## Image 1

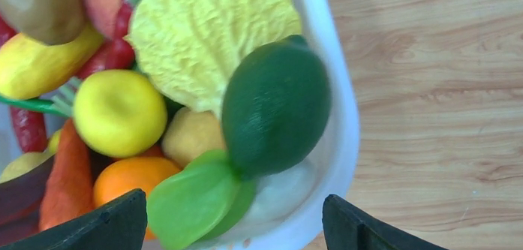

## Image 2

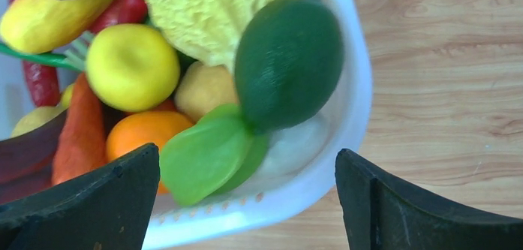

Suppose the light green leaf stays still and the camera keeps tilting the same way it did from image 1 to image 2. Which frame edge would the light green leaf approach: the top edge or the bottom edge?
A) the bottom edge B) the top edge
B

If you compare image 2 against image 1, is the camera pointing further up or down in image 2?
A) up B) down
B

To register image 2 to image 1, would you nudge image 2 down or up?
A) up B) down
B

